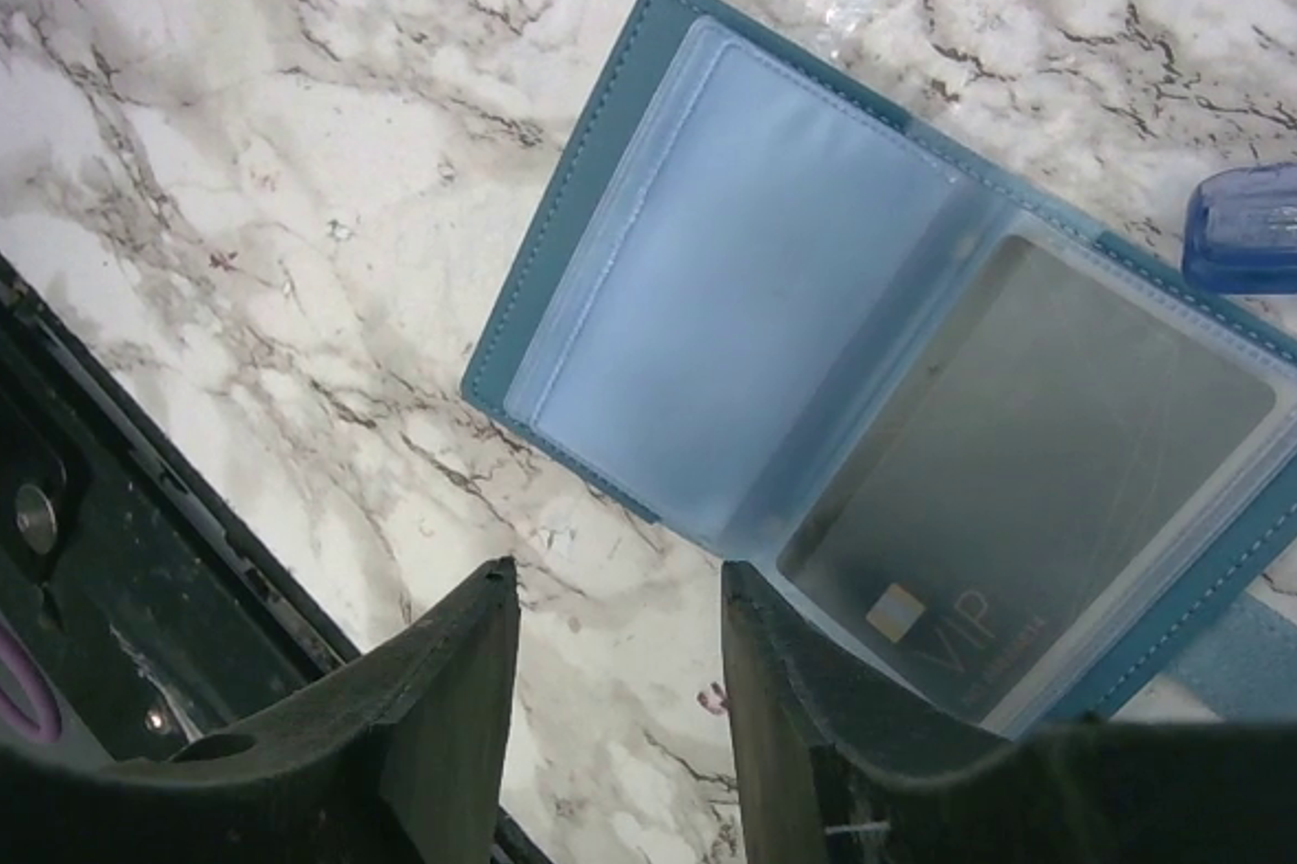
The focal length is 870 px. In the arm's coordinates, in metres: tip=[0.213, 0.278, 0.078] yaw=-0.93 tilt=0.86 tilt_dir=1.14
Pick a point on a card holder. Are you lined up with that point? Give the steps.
Card holder: at (821, 308)
Spot straight below the gripper: (738, 525)
Offset right in the picture: about 0.020 m
Offset up in the picture: about 0.046 m
Picture right, in the arm's axes = (cos(yaw), sin(yaw)) = (cos(-0.93), sin(-0.93)) = (0.598, -0.802)
Picture up, in the arm's axes = (-sin(yaw), cos(yaw)) = (0.802, 0.598)
Move = offset right * picture right + offset up * picture up = 0.020 * (0.598, -0.802) + 0.046 * (0.802, 0.598) = (0.049, 0.011) m
Target = tip + move = (0.213, 0.278) + (0.049, 0.011) = (0.262, 0.289) m
Distance to move = sqrt(0.049^2 + 0.011^2) = 0.050 m
Lined up (within 0.02 m)? 0.050 >= 0.02, so no
